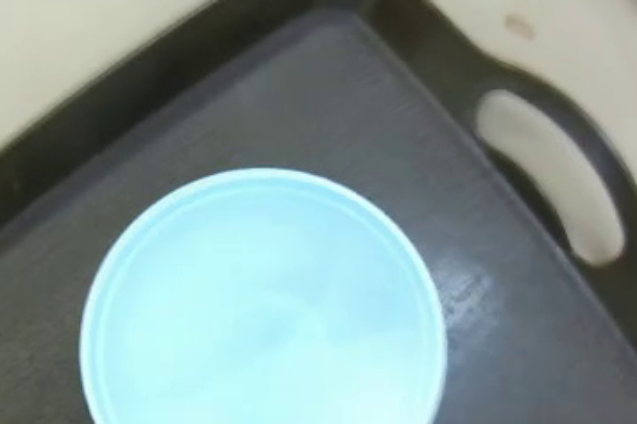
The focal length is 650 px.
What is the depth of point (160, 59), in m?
0.254
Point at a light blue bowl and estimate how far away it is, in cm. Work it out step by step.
Position in the image: (263, 330)
Opposite edges: (79, 350), (444, 350)
Apparent size = 444 − 79 = 365 px
Physical size ≈ 11.3 cm
Depth = focal length × physical size ÷ apparent size = 650 × 11.3 ÷ 365 = 20.1 cm
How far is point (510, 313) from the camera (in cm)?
24.7
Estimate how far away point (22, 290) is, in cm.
26.1
